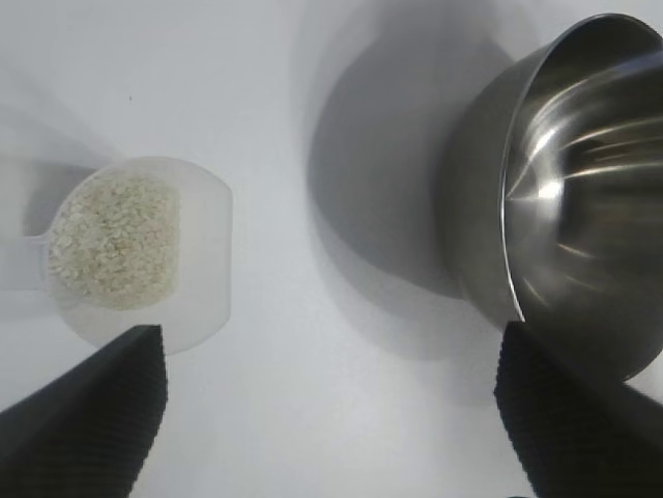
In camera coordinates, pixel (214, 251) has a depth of 288 millimeters.
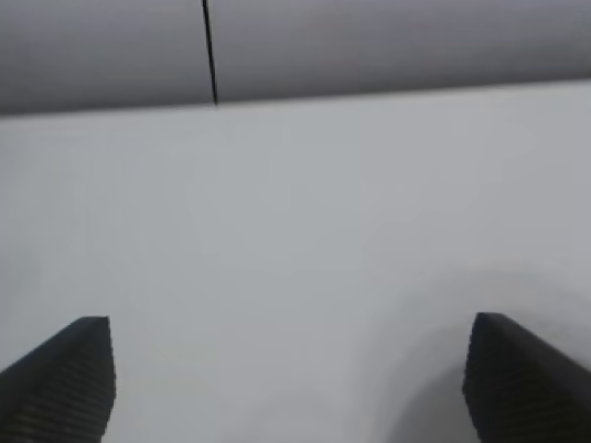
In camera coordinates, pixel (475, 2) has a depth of 517 millimeters.
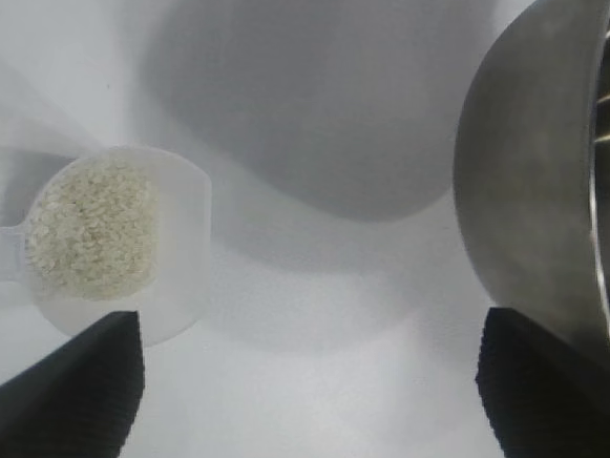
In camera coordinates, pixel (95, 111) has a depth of 261 millimeters.
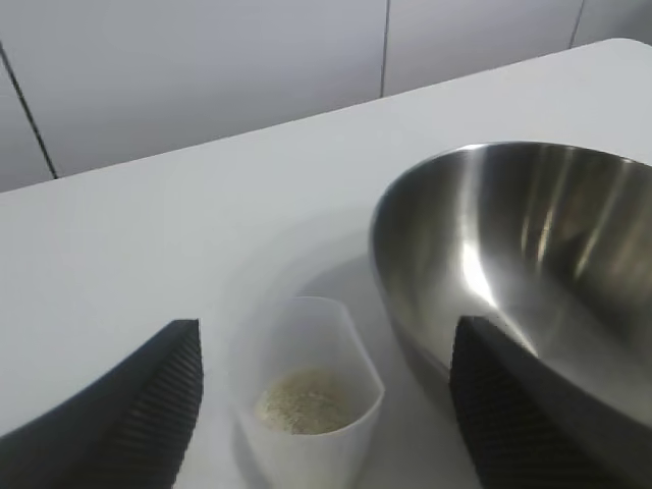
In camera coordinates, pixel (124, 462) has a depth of 81 millimeters.
